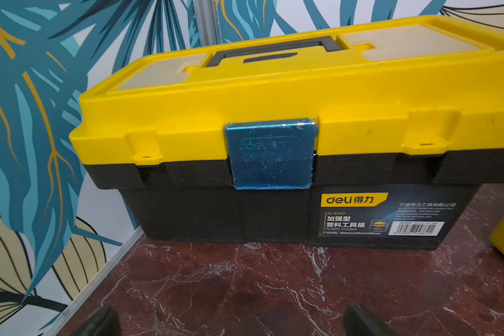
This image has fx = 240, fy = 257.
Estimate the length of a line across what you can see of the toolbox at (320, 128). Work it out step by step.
Real size ≈ 21.7 cm
Edge pixels: (307, 32), (337, 245)
Size in the image = √((337 - 307)² + (245 - 32)²) = 215 px
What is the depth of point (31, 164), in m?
0.249
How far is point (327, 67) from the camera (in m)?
0.167
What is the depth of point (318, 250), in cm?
26.5
